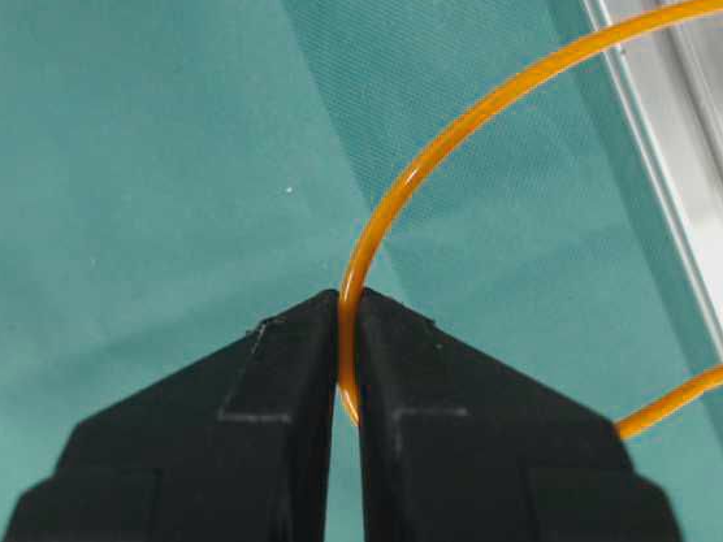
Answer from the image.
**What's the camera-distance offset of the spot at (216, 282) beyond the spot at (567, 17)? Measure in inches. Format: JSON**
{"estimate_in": 1.5}

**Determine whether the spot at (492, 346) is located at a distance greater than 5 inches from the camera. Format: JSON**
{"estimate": true}

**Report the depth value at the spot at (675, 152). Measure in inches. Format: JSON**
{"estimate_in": 9.4}

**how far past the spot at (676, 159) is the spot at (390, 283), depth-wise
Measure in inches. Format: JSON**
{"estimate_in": 1.8}

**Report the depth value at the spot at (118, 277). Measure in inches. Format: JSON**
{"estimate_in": 11.7}

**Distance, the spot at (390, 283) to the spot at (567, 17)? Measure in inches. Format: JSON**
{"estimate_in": 4.0}

